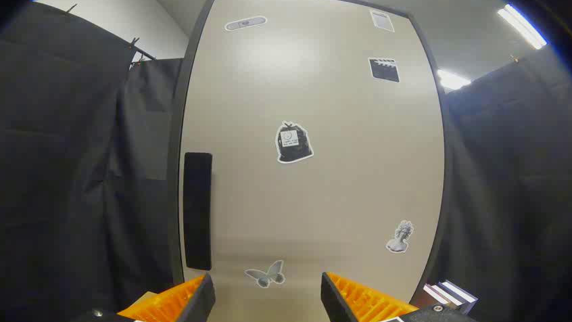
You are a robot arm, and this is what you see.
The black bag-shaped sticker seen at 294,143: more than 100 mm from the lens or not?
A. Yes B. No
A. Yes
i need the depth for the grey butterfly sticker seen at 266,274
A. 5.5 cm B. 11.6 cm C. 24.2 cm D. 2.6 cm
C. 24.2 cm
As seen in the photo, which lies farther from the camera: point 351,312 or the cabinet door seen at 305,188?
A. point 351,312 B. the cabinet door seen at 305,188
B. the cabinet door seen at 305,188
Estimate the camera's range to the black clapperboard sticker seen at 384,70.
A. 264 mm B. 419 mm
A. 264 mm
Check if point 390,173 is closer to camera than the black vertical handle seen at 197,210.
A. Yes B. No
B. No
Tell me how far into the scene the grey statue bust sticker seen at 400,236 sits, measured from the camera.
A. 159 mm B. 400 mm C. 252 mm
C. 252 mm
